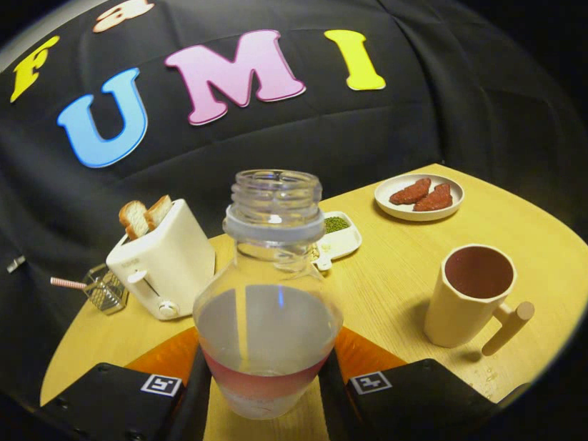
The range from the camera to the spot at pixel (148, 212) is 309 millimetres.
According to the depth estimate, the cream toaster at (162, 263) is 270 millimetres from the camera.
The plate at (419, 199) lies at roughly 464 millimetres from the camera.
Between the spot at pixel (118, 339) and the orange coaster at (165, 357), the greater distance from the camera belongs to the spot at pixel (118, 339).
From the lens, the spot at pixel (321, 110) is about 623 millimetres away.
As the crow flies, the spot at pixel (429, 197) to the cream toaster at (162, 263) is 521 millimetres.
